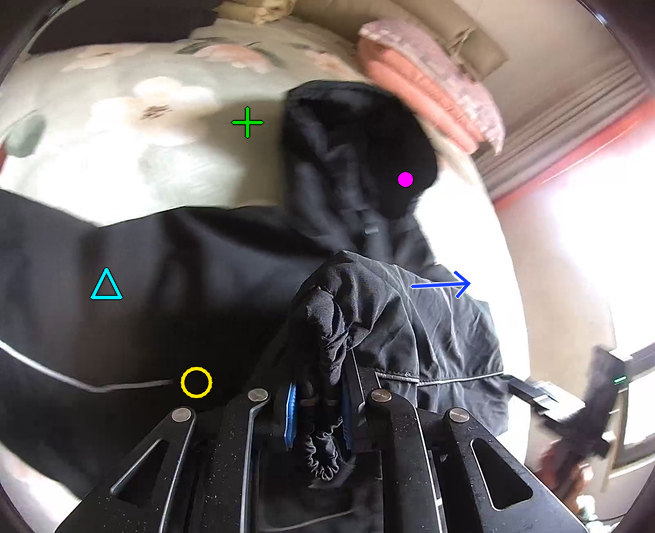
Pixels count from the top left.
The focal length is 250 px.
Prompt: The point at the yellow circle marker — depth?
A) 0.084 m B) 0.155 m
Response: B

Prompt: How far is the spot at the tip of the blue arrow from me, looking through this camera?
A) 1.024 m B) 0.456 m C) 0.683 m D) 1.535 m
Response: B

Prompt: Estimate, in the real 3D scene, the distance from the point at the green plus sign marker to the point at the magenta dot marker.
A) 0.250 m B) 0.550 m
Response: A

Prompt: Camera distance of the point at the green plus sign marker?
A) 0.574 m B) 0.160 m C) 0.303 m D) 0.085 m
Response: C

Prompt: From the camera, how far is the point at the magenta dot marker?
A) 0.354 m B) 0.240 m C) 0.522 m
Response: A

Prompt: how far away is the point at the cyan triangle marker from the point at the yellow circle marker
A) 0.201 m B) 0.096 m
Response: B

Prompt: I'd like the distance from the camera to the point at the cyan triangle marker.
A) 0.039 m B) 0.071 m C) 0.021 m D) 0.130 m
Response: D

